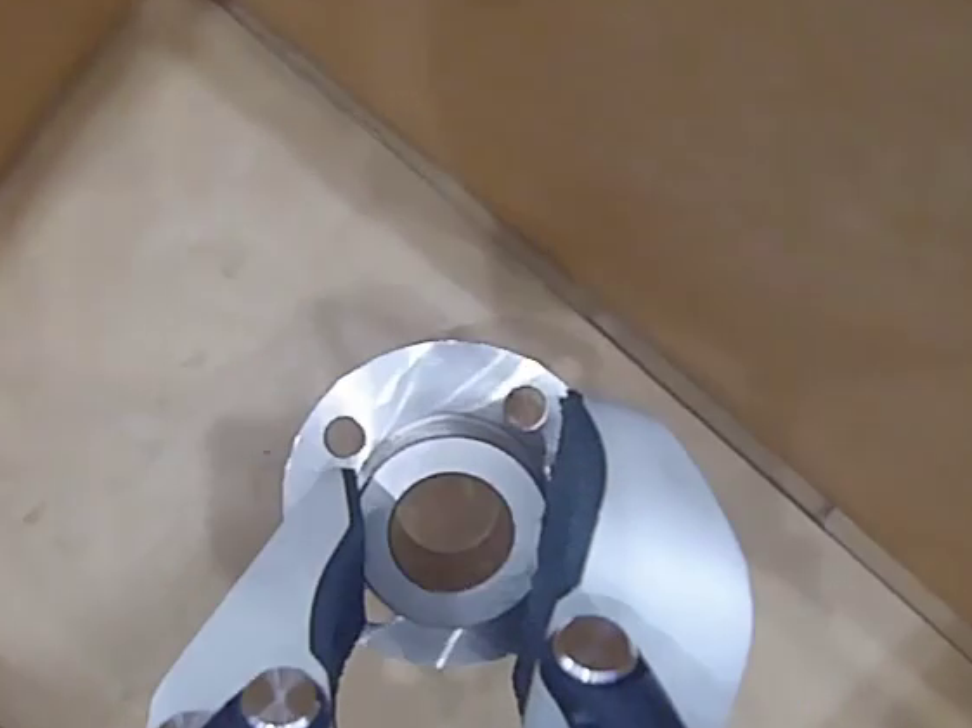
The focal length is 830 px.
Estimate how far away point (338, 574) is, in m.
0.110
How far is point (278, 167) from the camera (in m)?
0.162
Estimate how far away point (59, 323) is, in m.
0.171
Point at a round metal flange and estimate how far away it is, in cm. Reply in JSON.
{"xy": [447, 432], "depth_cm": 12.7}
